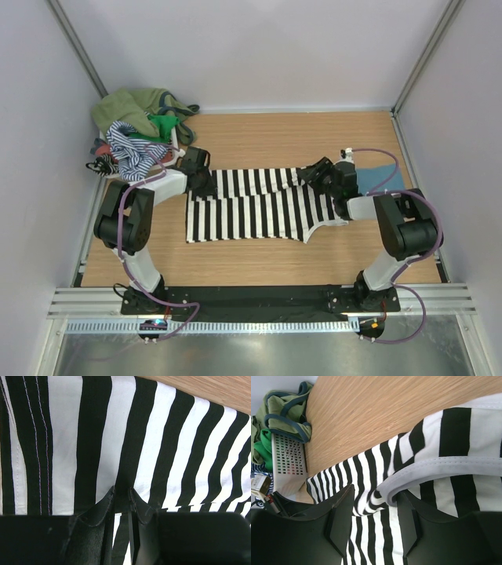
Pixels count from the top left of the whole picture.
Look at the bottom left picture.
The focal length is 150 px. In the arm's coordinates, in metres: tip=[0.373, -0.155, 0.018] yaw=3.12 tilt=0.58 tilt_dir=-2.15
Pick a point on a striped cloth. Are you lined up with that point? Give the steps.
Striped cloth: at (117, 435)
Where the gripper would land: (121, 489)
Offset right in the picture ≈ -0.004 m
Offset up in the picture ≈ 0.053 m
Picture right, in the arm's axes = (cos(yaw), sin(yaw)) = (cos(3.12), sin(3.12)) = (-1.000, 0.022)
Picture up, in the arm's axes = (-sin(yaw), cos(yaw)) = (-0.022, -1.000)
Move = offset right · picture right + offset up · picture up = -0.004 · (-1.000, 0.022) + 0.053 · (-0.022, -1.000) = (0.003, -0.053) m
New position = tip + move = (0.373, -0.155) + (0.003, -0.053) = (0.376, -0.208) m
Length of the move = √(0.003² + (-0.053)²) = 0.053 m
Lined up (within 0.02 m)? 0.053 ≥ 0.02, so no
